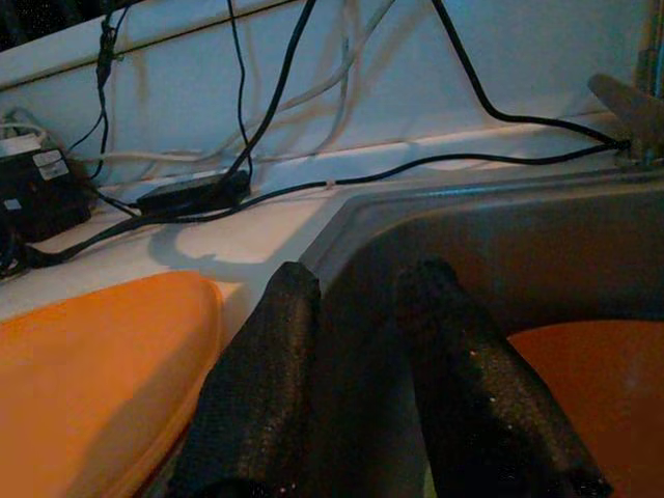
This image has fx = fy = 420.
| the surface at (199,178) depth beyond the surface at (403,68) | 116 millimetres. |
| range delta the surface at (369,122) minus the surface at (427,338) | 380 millimetres. |
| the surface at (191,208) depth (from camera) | 487 millimetres. |
